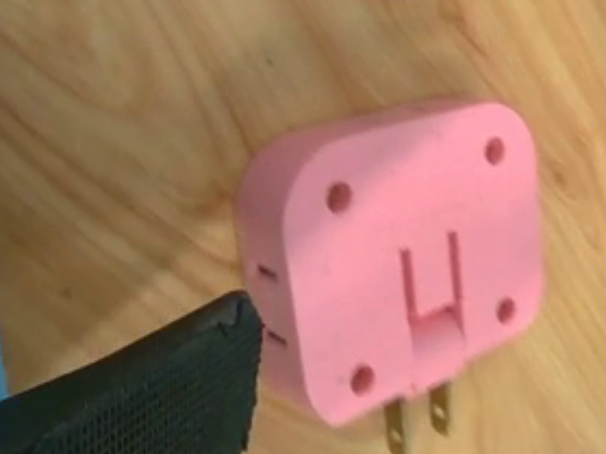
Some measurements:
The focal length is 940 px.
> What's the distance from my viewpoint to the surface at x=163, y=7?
Somewhere near 0.165 meters.
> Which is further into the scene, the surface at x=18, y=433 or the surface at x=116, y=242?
The surface at x=116, y=242 is further.
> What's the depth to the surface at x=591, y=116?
It's about 0.233 meters away.
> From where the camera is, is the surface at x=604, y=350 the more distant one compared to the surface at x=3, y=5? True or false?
true
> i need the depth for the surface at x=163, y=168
Approximately 0.170 meters.
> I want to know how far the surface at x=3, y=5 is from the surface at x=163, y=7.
I'd say 0.025 meters.
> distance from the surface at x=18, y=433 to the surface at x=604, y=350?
Around 0.189 meters.
